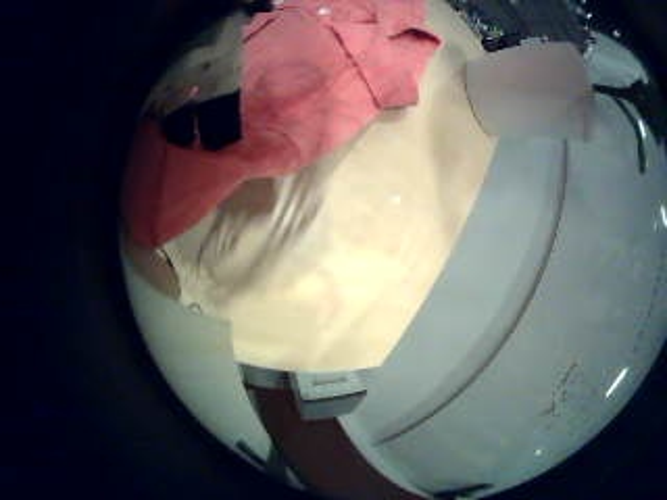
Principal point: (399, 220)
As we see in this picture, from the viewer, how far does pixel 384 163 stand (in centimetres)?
16.8

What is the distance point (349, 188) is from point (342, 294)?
12.9 cm

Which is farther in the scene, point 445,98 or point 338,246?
point 445,98

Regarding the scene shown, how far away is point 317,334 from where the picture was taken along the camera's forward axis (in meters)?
0.17

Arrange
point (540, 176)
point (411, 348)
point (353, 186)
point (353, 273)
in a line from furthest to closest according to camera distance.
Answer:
point (411, 348) → point (540, 176) → point (353, 273) → point (353, 186)

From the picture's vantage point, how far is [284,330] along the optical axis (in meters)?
0.14

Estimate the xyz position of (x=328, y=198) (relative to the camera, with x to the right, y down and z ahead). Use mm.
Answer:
(-70, -21, 144)

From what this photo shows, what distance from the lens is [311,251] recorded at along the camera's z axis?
0.14 m

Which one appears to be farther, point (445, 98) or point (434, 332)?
point (434, 332)

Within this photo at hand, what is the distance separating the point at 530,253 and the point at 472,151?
53.5cm

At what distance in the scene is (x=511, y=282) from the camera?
1.698 feet

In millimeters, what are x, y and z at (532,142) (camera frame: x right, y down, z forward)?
(729, -427, 634)

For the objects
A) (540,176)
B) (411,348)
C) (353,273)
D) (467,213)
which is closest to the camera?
(353,273)

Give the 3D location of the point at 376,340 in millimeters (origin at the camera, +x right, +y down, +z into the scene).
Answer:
(-43, 215, 233)

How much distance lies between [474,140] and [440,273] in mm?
655

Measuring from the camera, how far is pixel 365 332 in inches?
8.44

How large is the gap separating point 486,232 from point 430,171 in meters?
0.60

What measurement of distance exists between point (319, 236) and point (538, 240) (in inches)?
28.94

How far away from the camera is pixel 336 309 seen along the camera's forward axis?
0.18m

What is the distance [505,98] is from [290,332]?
1.461ft

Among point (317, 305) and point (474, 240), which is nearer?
point (317, 305)

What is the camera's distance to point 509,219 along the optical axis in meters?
0.61

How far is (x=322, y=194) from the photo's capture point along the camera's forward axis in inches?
5.49
